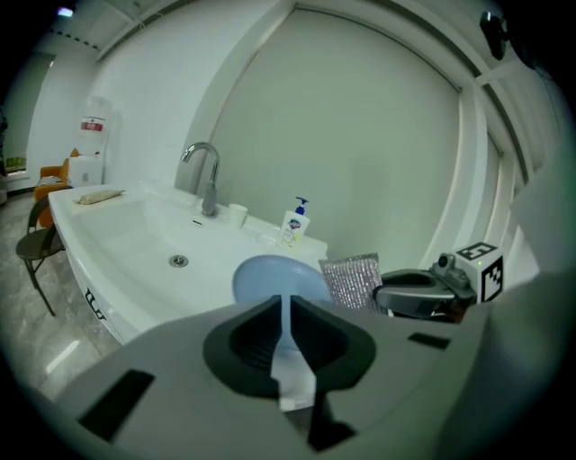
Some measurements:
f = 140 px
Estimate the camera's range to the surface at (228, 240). 466 millimetres
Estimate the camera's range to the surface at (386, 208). 657 millimetres
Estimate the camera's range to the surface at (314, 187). 652 millimetres
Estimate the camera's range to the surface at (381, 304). 138 millimetres
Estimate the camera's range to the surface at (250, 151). 621 millimetres
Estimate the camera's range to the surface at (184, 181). 578 millimetres
